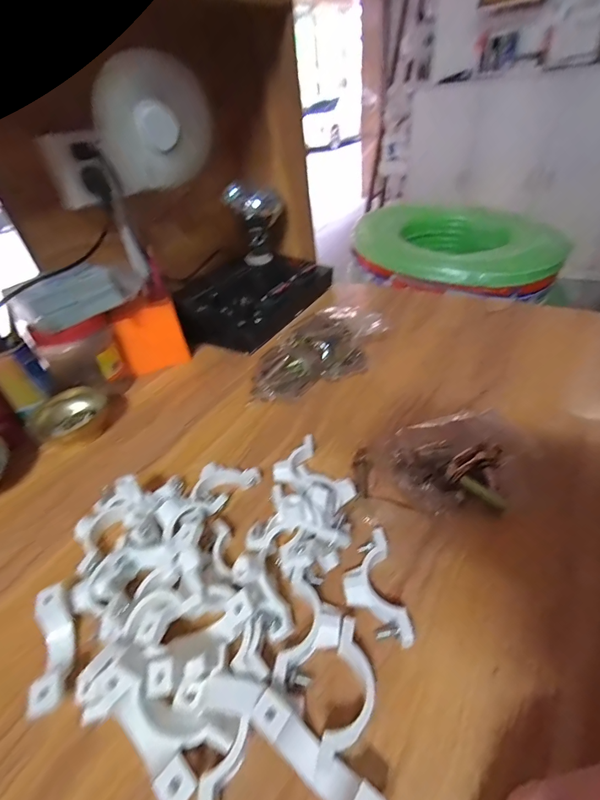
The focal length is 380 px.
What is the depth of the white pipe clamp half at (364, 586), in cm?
30.5
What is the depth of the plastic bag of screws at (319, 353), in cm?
54.6
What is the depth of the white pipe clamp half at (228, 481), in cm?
40.3
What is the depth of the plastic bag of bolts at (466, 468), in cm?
36.8
